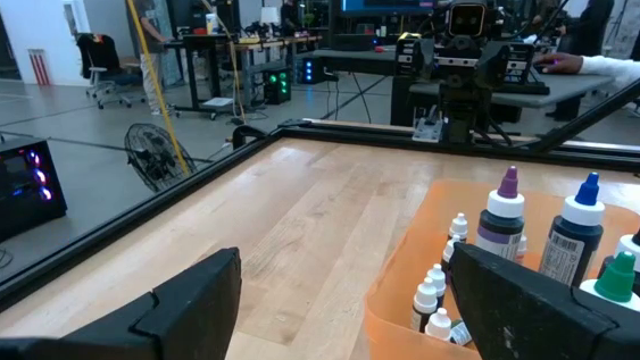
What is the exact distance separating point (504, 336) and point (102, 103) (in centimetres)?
507.2

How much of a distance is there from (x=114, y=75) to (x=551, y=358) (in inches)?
210.37

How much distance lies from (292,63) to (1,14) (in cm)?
381.0

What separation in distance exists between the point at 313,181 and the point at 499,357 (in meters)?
0.52

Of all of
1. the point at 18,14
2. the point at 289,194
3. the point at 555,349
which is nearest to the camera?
the point at 555,349

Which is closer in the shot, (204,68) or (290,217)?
(290,217)

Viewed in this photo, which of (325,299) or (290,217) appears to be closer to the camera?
(325,299)

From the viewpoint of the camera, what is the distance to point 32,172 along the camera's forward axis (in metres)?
1.90

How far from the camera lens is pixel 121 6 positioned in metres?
4.85

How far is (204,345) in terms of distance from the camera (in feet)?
0.25

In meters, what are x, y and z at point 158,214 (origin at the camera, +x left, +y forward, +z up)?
(0.219, 0.490, -0.046)

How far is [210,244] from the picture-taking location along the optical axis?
424mm

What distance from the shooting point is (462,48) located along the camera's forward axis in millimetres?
522

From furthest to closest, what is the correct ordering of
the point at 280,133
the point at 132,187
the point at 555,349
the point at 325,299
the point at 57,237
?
the point at 132,187 > the point at 57,237 > the point at 280,133 > the point at 325,299 > the point at 555,349

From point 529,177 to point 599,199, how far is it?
10.0 cm

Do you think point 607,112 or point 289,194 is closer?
point 289,194

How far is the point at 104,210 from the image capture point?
2.09 m

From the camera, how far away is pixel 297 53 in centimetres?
500.7

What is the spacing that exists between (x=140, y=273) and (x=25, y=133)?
3988mm

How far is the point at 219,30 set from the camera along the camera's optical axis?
11.864 ft

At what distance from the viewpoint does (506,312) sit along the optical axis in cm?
8.0

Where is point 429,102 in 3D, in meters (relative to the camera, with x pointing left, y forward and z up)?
(-0.292, 1.004, 0.207)

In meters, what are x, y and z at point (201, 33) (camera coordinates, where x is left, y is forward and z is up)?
(1.165, 3.608, 1.441)
